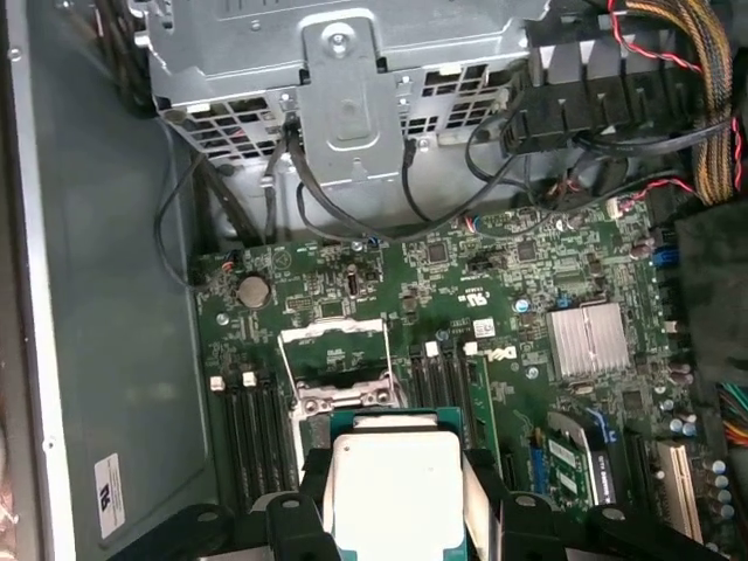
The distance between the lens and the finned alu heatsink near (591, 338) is 29.1 cm.
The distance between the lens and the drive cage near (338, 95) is 23.0 cm.
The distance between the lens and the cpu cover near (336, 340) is 30.3 cm.
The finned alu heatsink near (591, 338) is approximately 4.6 cm in width.
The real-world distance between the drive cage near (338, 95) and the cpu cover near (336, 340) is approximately 15.0 cm.
